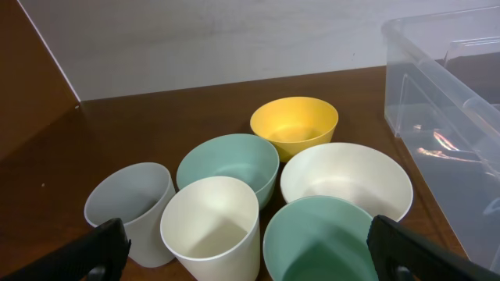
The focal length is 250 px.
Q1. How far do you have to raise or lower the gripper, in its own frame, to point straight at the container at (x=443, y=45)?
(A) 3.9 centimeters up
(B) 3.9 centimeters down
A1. (A) 3.9 centimeters up

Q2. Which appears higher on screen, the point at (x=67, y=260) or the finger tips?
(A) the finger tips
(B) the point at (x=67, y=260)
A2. (A) the finger tips

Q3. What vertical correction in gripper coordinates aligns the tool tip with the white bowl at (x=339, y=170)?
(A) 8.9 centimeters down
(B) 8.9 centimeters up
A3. (A) 8.9 centimeters down

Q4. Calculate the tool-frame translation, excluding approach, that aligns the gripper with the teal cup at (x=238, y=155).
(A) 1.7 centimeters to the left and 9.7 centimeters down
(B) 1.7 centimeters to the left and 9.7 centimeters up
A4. (A) 1.7 centimeters to the left and 9.7 centimeters down

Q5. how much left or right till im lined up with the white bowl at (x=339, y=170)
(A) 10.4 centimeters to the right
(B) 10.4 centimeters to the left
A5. (A) 10.4 centimeters to the right

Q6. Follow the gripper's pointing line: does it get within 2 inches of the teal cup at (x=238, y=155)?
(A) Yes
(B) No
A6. (B) No

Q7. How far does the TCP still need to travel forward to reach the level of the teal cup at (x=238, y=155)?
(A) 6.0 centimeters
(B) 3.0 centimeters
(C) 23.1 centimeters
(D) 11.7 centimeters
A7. (C) 23.1 centimeters

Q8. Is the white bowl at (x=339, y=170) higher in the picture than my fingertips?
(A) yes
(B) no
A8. (A) yes

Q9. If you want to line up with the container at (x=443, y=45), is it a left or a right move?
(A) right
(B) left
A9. (A) right

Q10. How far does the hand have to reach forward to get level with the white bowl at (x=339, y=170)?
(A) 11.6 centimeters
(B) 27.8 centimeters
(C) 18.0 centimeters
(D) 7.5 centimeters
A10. (C) 18.0 centimeters

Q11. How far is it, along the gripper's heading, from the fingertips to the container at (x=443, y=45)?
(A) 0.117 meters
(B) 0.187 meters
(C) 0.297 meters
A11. (C) 0.297 meters

